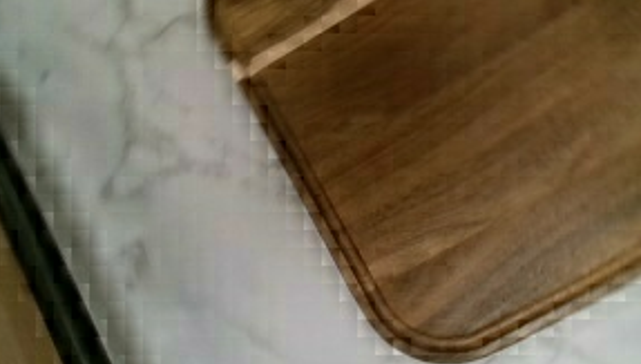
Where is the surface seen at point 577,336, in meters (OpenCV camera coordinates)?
(0.151, 0.091, 0.400)

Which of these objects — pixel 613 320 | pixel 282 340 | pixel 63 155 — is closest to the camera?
pixel 613 320

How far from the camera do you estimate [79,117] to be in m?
0.486

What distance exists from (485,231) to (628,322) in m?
0.098

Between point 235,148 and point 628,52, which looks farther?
point 235,148

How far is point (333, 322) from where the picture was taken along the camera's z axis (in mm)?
432

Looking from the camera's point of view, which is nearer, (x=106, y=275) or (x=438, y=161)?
(x=438, y=161)

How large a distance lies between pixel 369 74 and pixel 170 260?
0.578ft

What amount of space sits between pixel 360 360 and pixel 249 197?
0.410 feet

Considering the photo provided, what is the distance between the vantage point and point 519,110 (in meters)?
0.411

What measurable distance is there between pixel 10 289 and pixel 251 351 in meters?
0.148

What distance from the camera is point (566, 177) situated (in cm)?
40.0

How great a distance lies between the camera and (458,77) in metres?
0.421

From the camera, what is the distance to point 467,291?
40.6 cm

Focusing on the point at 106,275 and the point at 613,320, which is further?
the point at 106,275

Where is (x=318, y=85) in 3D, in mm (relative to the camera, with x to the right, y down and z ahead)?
(-1, -62, 442)

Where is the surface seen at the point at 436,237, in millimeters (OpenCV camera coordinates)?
(70, 34, 413)

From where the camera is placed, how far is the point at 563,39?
1.350ft

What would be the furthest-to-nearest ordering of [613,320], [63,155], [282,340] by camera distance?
1. [63,155]
2. [282,340]
3. [613,320]

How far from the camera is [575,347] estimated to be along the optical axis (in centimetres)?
40.0

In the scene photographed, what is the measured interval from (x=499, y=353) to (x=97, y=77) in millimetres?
323

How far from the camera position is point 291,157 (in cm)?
44.0

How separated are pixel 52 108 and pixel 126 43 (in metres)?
0.068
